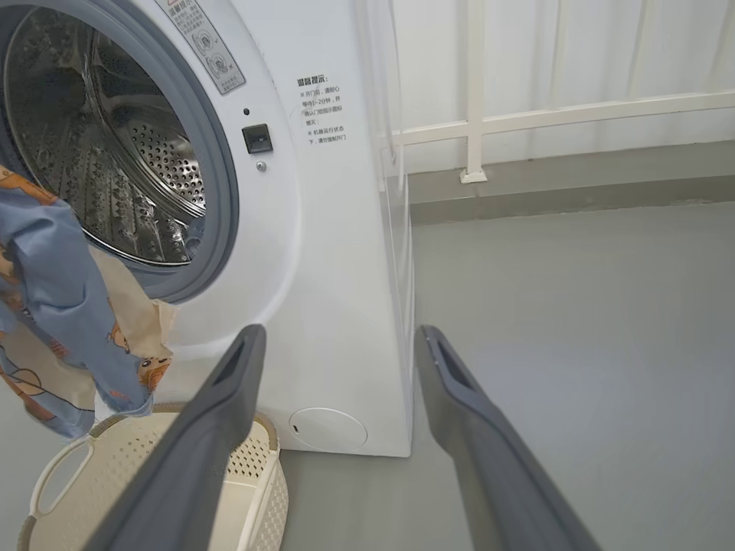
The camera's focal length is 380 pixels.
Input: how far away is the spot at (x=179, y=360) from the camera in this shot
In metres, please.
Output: around 0.453 metres
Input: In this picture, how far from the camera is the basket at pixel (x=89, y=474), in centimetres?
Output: around 45.7 centimetres
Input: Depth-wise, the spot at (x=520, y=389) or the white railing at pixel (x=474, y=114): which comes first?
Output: the spot at (x=520, y=389)
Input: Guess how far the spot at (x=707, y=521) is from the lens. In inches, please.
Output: around 17.0 inches
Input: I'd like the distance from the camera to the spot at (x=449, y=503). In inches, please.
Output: around 19.1 inches
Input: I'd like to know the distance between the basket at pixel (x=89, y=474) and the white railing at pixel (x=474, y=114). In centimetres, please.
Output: around 109.3 centimetres
